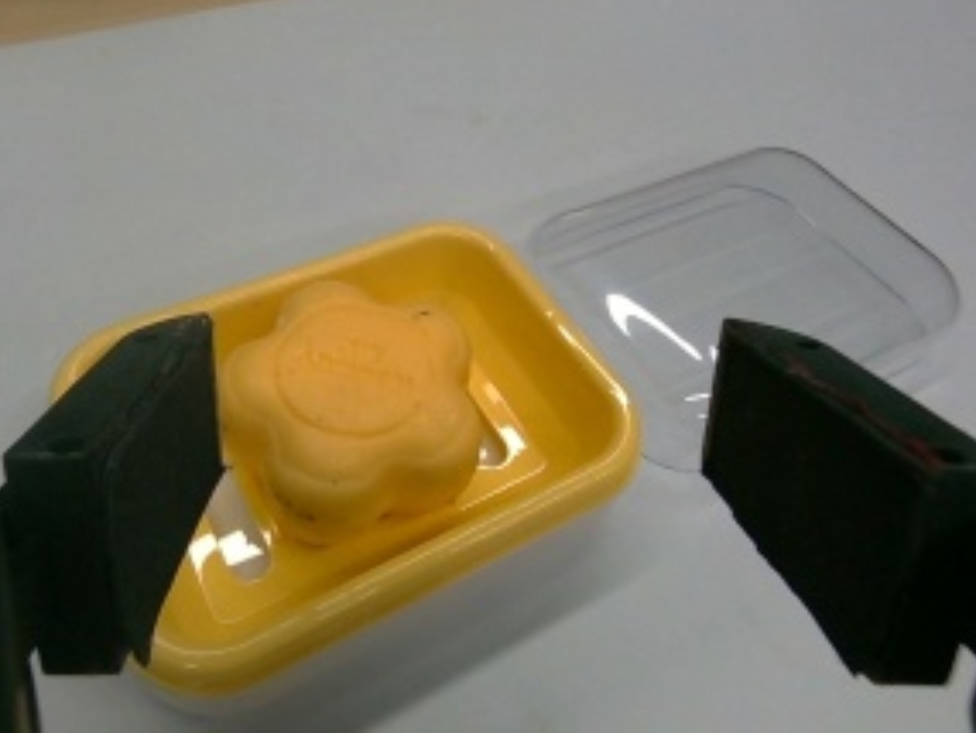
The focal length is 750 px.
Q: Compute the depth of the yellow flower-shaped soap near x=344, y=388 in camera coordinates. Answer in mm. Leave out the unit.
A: 168
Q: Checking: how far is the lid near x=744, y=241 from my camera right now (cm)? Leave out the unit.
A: 27.9
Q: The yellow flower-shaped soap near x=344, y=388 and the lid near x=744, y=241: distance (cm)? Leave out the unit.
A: 18.7
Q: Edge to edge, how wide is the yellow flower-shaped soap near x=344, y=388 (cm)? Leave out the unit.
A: 5.3
